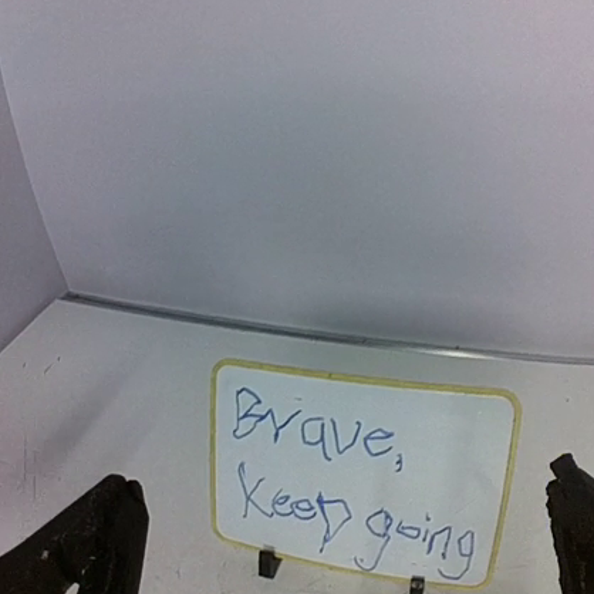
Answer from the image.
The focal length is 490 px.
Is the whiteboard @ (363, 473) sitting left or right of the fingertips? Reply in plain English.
In the photo, the whiteboard @ (363, 473) is found to the right of the gripper.
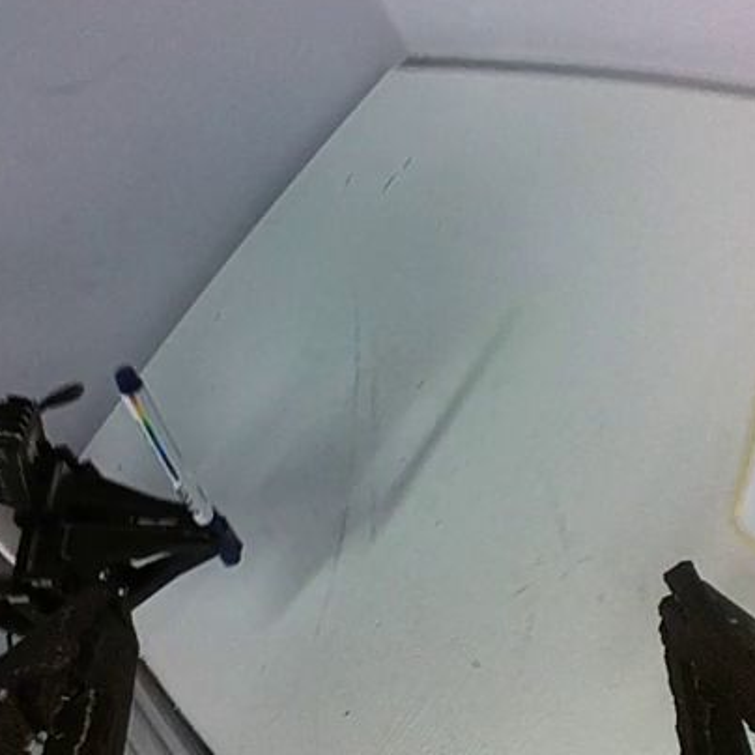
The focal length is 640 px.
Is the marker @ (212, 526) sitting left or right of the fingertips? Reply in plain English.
In the photo, the marker @ (212, 526) is found to the left of the gripper.
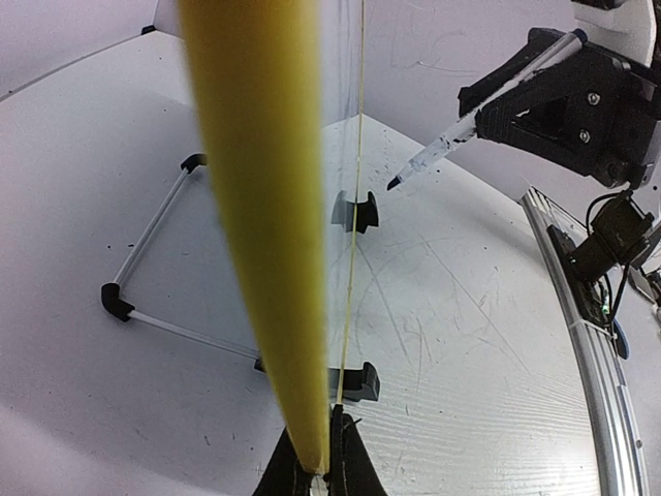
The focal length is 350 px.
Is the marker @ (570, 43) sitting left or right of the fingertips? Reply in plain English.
In the photo, the marker @ (570, 43) is found to the right of the gripper.
